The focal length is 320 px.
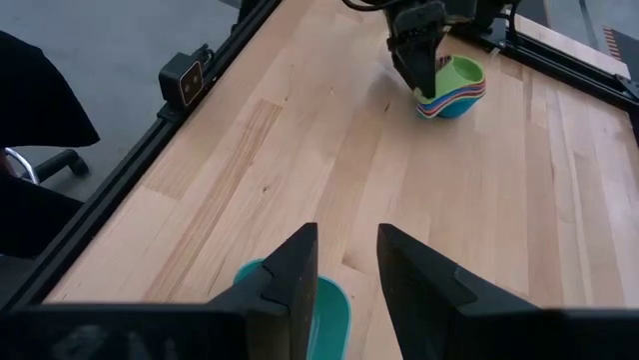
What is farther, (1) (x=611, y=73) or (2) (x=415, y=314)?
(1) (x=611, y=73)

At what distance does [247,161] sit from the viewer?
40.1cm

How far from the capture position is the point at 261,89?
46.4 centimetres

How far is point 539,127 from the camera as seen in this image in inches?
22.65

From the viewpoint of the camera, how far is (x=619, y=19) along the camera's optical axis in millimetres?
2918

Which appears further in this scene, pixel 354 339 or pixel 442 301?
pixel 354 339

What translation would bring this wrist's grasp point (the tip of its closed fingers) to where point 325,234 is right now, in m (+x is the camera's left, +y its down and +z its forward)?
(0.000, 0.048, 0.269)

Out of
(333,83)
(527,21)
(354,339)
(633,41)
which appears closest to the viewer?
(354,339)

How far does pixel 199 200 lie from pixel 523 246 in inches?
16.80

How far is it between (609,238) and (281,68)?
560 millimetres

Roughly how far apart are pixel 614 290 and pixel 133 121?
1446mm

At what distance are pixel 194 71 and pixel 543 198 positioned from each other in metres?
0.53

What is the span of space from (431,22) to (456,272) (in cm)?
37.5

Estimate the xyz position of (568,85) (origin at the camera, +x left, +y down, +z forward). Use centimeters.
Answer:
(-52.4, -19.1, 66.8)

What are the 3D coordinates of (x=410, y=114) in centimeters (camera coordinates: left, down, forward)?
(-14.8, -9.9, 51.2)

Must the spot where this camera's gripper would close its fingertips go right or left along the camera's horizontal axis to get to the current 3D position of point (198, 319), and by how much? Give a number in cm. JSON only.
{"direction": "left", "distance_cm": 2.3}

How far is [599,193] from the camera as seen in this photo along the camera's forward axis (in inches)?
20.75

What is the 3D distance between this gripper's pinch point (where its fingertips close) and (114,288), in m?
0.29

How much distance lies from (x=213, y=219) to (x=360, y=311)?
18.8 cm

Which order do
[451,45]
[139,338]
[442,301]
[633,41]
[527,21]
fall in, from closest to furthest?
[139,338]
[442,301]
[451,45]
[527,21]
[633,41]

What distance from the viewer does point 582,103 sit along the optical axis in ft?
2.12

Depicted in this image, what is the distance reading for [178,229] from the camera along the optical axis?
0.34 meters

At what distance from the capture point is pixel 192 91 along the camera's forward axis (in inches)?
15.90

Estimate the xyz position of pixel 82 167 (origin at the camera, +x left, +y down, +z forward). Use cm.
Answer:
(82.1, -3.4, 112.4)

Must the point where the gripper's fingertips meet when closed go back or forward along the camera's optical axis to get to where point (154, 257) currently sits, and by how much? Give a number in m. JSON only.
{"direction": "forward", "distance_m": 0.214}

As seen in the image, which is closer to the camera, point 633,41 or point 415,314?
point 415,314

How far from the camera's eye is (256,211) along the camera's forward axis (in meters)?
0.37
